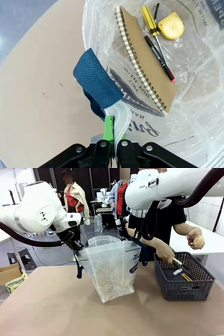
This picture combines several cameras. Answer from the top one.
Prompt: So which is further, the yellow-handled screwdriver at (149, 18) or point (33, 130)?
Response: Point (33, 130)

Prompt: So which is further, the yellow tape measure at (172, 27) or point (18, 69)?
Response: Point (18, 69)

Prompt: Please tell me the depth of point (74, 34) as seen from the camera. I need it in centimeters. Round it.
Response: 39 centimeters

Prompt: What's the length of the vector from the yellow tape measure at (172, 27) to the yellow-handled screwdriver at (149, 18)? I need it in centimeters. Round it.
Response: 6 centimeters

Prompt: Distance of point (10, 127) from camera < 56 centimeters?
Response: Yes

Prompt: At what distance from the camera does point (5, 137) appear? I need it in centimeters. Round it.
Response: 41 centimeters

